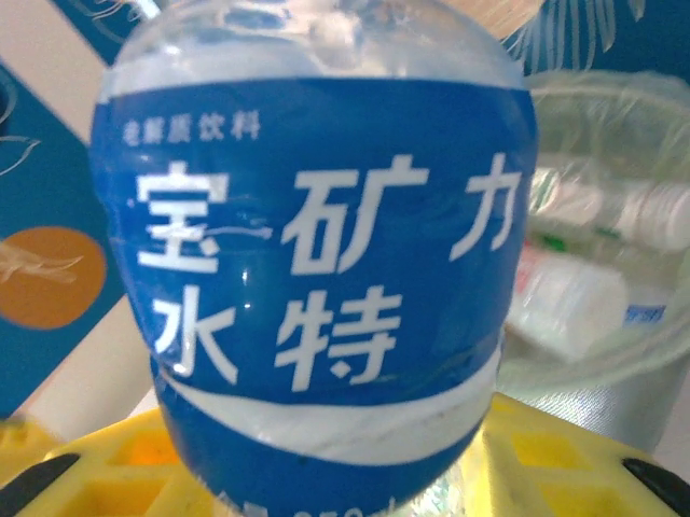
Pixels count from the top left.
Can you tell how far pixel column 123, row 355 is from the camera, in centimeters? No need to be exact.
About 76 centimeters from the camera.
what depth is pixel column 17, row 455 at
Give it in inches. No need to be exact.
I'd say 10 inches.
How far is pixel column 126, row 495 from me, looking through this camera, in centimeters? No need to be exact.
Its depth is about 6 centimeters.
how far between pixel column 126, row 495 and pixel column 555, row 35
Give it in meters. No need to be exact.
Straight line: 0.48 meters.
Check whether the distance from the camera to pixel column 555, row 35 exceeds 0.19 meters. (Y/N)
Y
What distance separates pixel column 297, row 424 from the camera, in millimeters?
Close to 56 millimeters.
